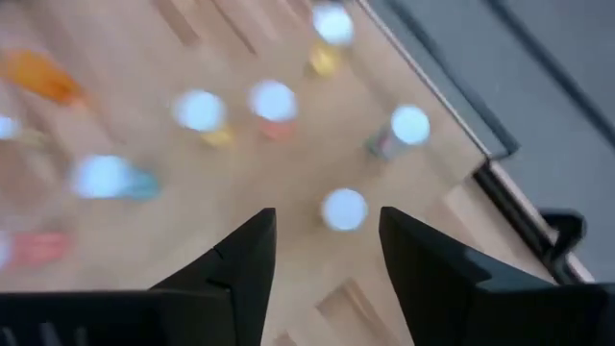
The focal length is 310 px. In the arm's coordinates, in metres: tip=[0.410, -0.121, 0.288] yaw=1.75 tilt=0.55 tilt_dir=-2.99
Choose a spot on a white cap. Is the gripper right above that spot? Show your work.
White cap: at (344, 206)
Where the gripper would land: (315, 227)
Offset right in the picture ≈ 0.015 m
Offset up in the picture ≈ 0.012 m
Picture right, in the arm's axes = (cos(yaw), sin(yaw)) = (cos(1.75), sin(1.75)) = (-0.178, 0.984)
Picture up, in the arm's axes = (-sin(yaw), cos(yaw)) = (-0.984, -0.178)
Move = offset right × picture right + offset up × picture up = 0.015 × (-0.178, 0.984) + 0.012 × (-0.984, -0.178) = (-0.014, 0.013) m
Target = tip + move = (0.410, -0.121) + (-0.014, 0.013) = (0.396, -0.108) m
Distance to move = √((-0.014)² + 0.013²) = 0.019 m
Lined up (within 0.02 m)? 0.019 < 0.02, so yes
